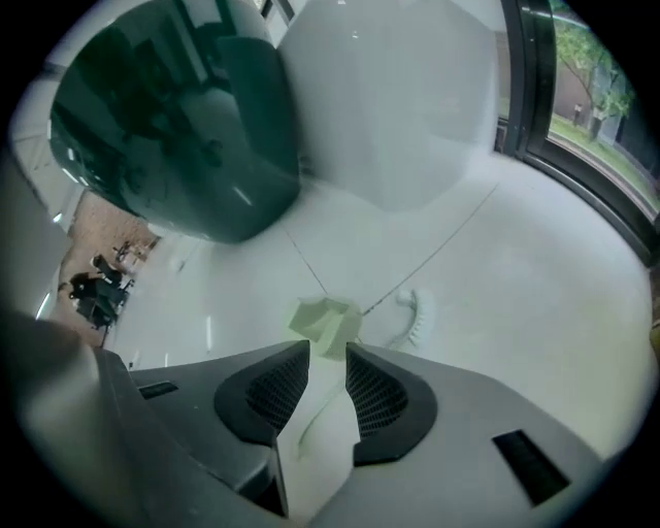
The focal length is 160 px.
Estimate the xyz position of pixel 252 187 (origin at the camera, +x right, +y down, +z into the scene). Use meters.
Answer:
(-0.264, -0.262, 0.486)

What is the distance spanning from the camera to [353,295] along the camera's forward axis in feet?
1.108

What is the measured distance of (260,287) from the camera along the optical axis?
18.05 inches

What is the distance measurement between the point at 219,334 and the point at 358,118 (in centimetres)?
72.9

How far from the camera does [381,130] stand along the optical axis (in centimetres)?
28.7

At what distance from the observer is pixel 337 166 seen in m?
0.508

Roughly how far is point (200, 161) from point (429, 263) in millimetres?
658

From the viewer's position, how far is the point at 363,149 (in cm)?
35.6

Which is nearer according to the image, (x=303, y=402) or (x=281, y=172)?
(x=303, y=402)

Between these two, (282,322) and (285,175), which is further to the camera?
(285,175)

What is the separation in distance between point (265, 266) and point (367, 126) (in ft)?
1.629

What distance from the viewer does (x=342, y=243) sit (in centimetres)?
43.2

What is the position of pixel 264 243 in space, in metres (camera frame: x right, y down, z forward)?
(-0.243, -0.069, 0.574)

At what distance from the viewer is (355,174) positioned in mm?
461

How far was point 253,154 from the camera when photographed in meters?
0.413

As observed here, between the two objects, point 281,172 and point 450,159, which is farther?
point 281,172

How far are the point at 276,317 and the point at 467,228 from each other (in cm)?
53.9
